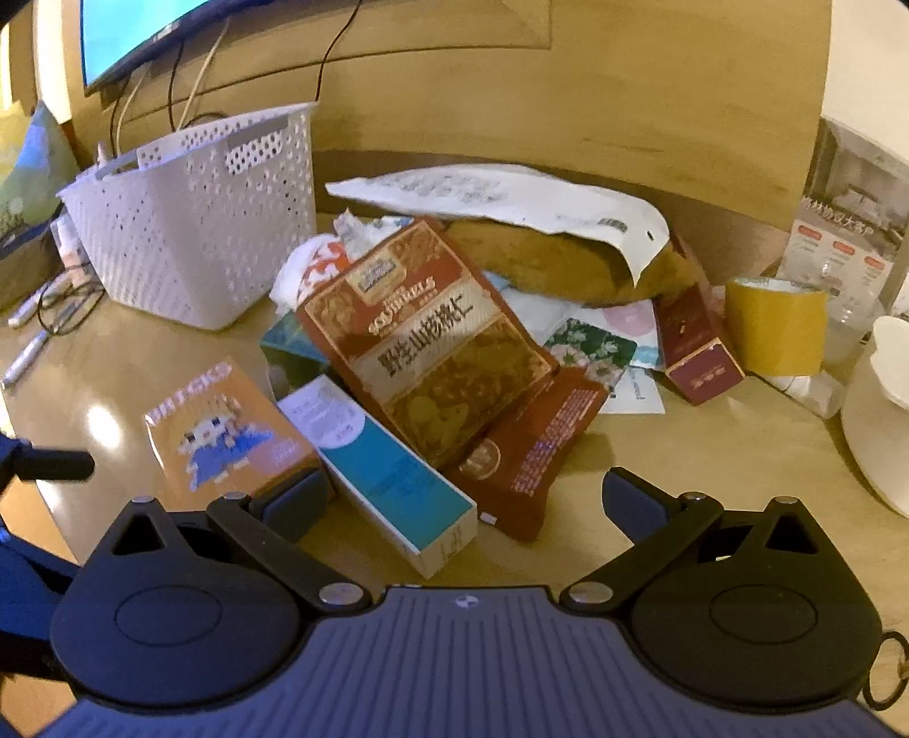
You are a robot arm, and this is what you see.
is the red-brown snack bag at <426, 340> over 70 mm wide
yes
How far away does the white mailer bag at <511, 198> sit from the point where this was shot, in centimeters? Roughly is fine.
It's 27 cm away.
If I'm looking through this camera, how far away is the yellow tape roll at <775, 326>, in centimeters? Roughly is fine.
About 23 cm.
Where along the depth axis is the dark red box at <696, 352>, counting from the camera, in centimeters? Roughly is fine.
Close to 23 cm.
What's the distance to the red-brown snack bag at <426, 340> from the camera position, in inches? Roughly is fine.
The camera is 9 in from the red-brown snack bag at <426, 340>.
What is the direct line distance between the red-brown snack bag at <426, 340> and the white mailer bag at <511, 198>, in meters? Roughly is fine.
0.12 m
